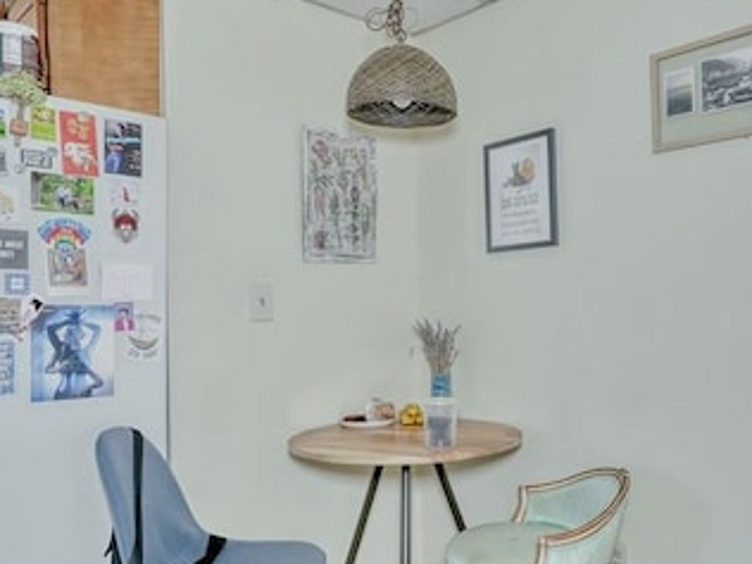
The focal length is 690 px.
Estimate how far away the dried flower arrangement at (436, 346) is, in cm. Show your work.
Edge pixels: (435, 319), (435, 375)
Physical size ≈ 23.2 cm
Apparent size = 375 - 319 = 56 px
Depth = focal length × physical size / apparent size = 690 × 23.2 / 56 = 285.9 cm
